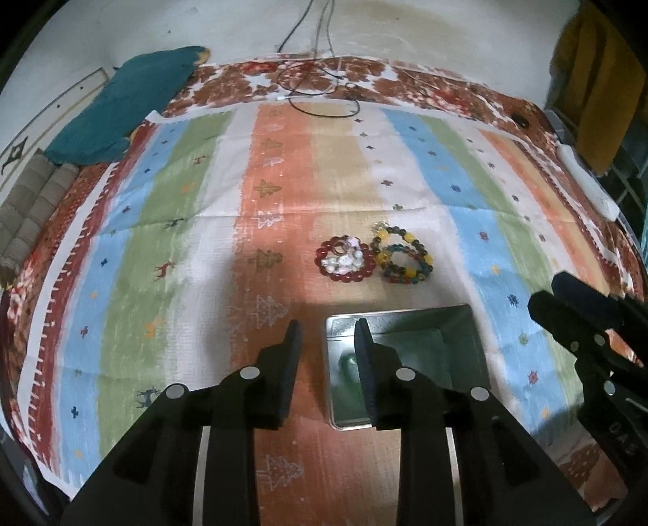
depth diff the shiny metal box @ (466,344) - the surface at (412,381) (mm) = 135
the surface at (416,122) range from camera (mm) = 543
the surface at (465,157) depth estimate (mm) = 480
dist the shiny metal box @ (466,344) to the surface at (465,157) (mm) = 470
